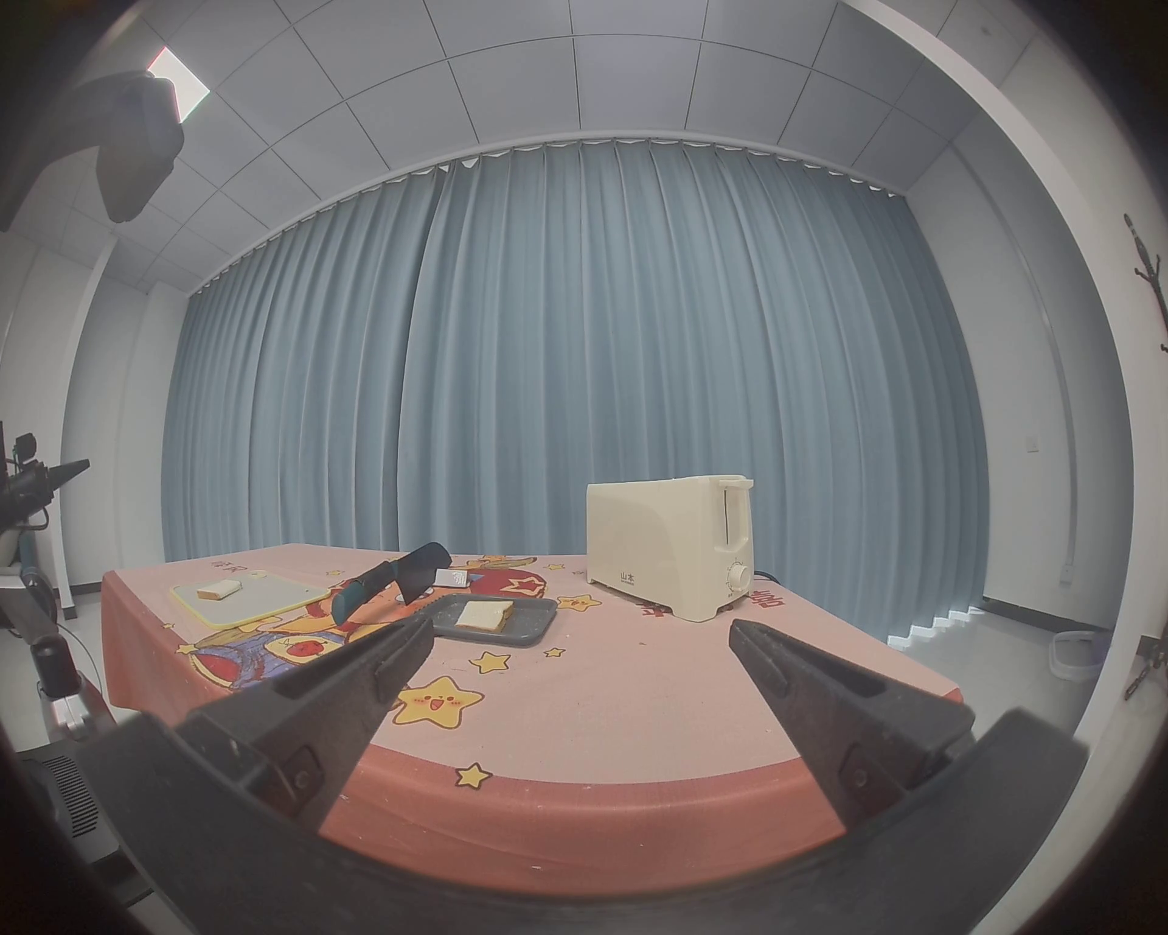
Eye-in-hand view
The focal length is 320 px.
Is the cream toaster at (675, 543) more than 90 mm in width? yes
Estimate the camera's range to the cream toaster at (675, 543). That's 344 mm.
